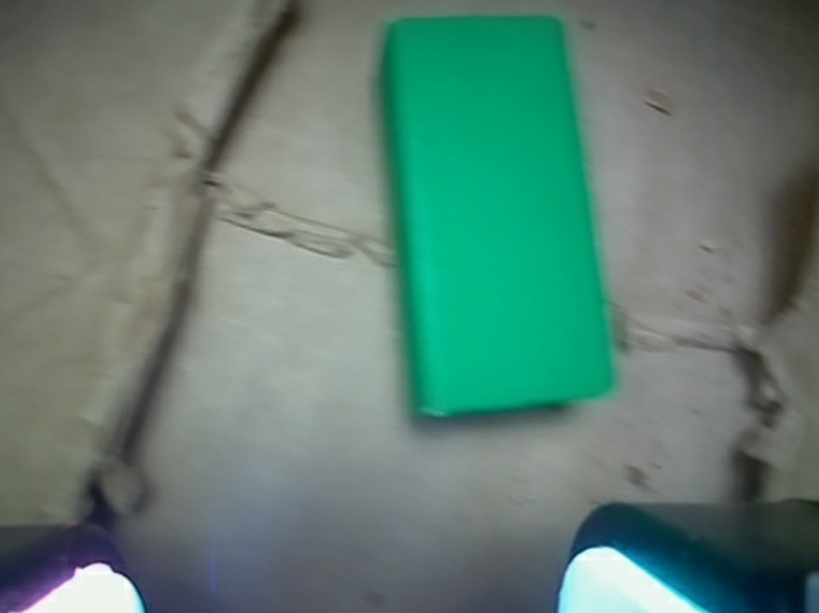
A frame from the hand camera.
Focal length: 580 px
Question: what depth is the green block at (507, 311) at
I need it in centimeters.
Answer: 8.1 cm

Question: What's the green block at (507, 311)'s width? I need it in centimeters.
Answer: 2.8 cm

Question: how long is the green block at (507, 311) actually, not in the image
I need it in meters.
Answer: 0.059 m

